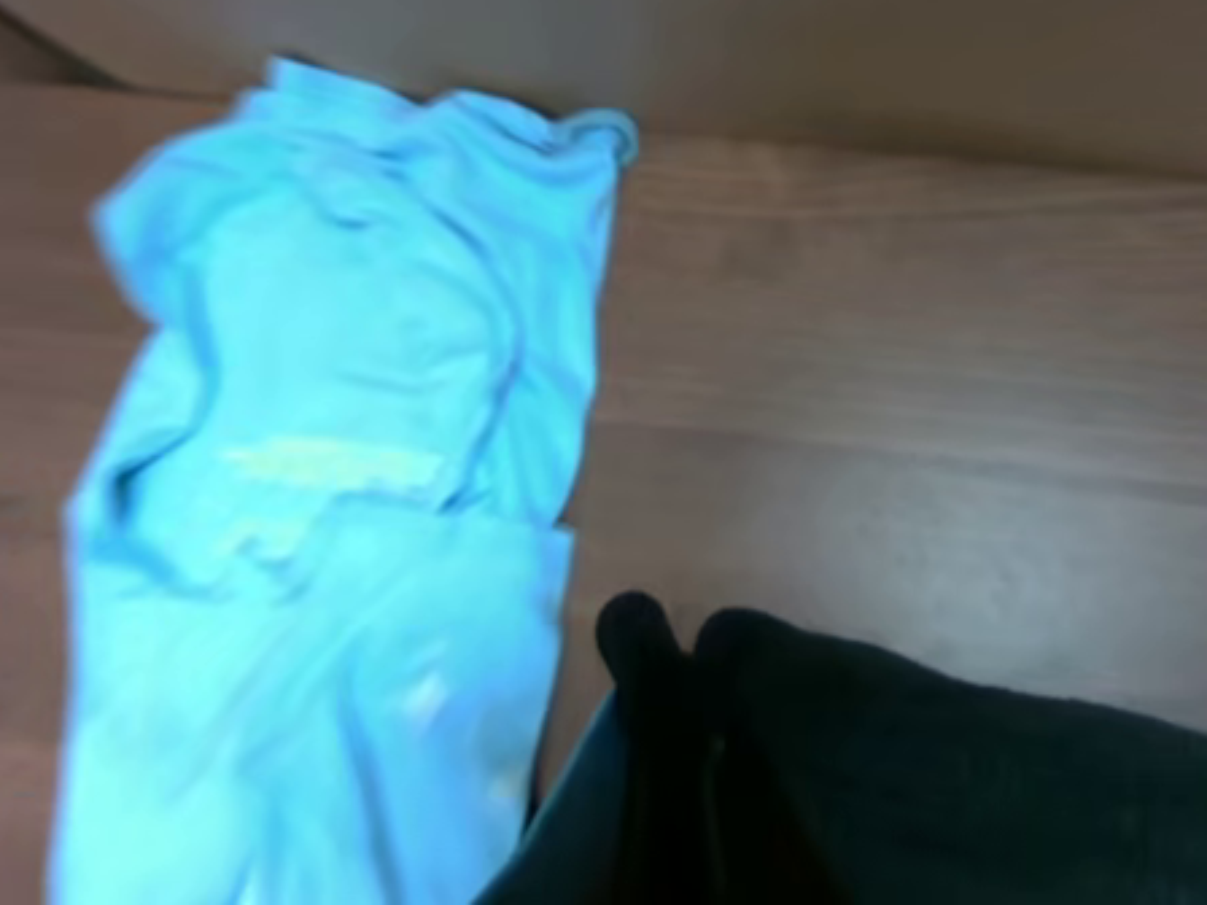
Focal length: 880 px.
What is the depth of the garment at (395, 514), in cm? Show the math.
Actual size ~ 25.6 cm
Opposite edges: (87, 468), (569, 540)
Size in the image = sqrt((569 - 87)**2 + (540 - 468)**2) = 487 px
Depth = focal length * actual size / size in the image = 880 * 25.6 / 487 = 46.3 cm
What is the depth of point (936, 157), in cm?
46.8
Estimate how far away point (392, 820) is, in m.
0.389
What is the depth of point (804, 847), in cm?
6.2
